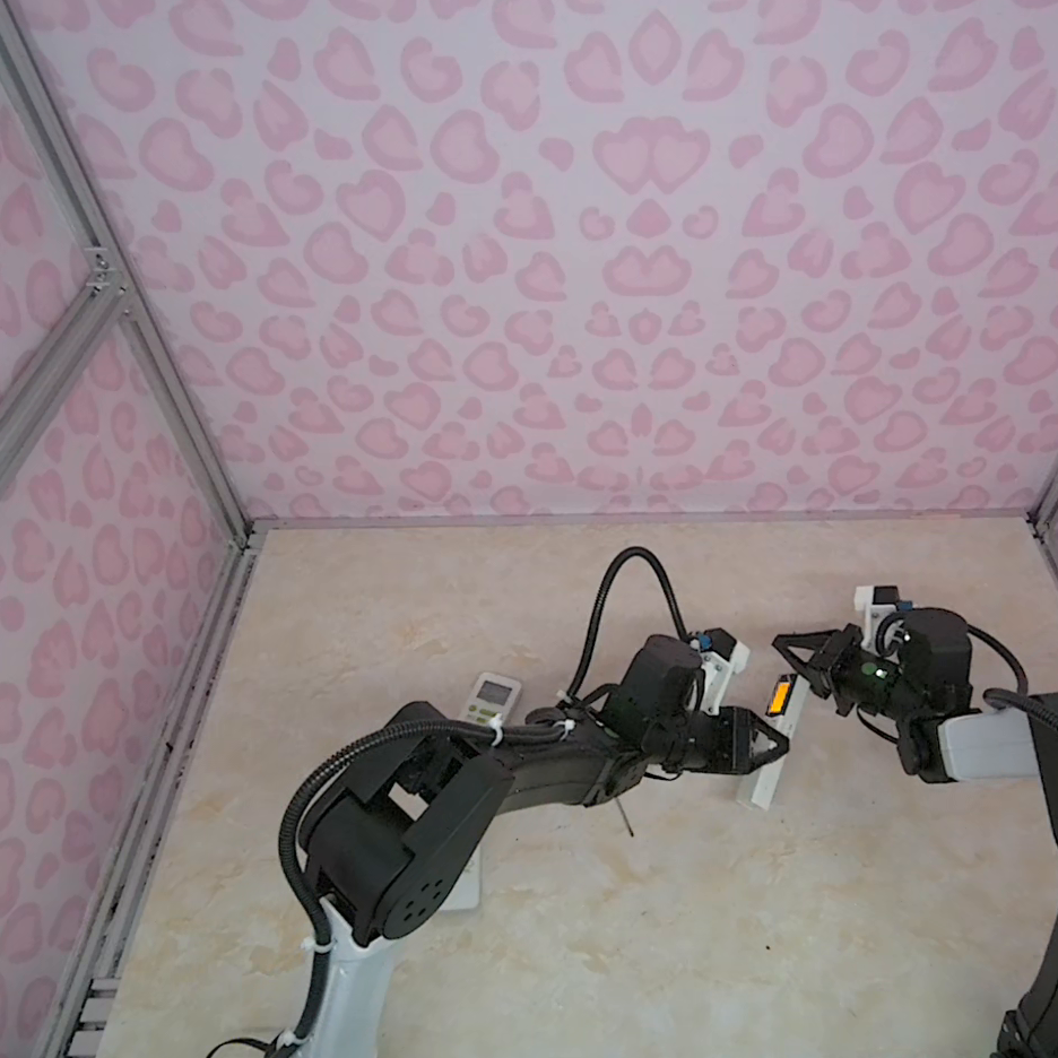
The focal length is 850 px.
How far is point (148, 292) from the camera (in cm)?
97.5
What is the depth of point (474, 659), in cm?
107.1
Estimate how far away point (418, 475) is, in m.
1.199
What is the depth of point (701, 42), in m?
0.812
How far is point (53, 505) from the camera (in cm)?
87.6
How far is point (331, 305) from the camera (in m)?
1.002
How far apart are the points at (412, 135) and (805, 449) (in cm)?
63.4
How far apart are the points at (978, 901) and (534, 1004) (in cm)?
47.2
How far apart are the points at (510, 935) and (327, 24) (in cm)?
89.7
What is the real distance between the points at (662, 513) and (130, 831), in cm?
79.9
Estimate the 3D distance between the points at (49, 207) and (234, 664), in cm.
53.9
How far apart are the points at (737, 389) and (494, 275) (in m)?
0.343
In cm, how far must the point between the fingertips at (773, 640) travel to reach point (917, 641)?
19.8
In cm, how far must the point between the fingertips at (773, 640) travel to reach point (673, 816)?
23.2
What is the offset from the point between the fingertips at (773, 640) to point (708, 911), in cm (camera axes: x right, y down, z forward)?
-9.0, 27.5, -10.8
